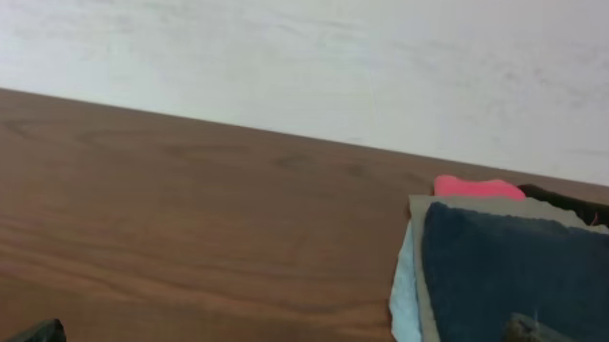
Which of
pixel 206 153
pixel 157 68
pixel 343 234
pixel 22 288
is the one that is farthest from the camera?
pixel 157 68

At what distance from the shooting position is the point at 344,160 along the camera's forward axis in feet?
1.850

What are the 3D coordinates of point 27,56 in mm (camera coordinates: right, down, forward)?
(-364, -151, 561)

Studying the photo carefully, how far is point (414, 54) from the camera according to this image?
1.812 ft

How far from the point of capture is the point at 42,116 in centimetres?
52.4

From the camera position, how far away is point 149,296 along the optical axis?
30.8cm

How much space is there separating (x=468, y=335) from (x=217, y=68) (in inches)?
16.82

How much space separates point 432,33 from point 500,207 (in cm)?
22.1

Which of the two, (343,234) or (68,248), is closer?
(68,248)

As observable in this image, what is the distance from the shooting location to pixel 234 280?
340 mm

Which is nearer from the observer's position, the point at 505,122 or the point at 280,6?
the point at 280,6

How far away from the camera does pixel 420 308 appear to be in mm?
330

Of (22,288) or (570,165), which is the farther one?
(570,165)

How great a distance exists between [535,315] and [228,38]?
43.8cm

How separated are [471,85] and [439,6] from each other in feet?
0.354

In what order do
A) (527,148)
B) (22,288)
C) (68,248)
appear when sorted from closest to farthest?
1. (22,288)
2. (68,248)
3. (527,148)

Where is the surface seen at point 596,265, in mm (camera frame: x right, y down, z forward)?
(258, 84, 398)

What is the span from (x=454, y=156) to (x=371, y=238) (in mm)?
249

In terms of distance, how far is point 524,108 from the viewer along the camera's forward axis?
0.582 m

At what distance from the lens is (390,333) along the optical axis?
323 mm

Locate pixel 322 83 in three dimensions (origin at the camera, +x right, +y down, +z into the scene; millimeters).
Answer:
(22, -112, 570)

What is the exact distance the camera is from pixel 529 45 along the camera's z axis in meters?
0.547

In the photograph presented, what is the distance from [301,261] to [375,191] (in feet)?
0.539
